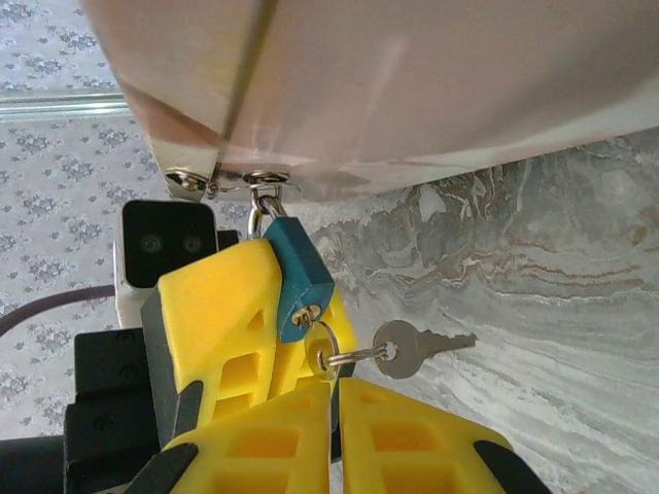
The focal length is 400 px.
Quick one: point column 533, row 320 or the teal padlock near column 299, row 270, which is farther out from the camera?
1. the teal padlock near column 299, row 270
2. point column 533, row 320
2

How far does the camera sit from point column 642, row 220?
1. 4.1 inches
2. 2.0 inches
1

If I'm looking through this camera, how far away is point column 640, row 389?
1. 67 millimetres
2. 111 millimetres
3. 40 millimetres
2

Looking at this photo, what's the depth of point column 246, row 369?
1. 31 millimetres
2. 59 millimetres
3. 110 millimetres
3

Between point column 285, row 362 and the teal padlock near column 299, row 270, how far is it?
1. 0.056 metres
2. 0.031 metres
2

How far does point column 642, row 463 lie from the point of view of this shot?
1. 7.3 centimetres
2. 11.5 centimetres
2

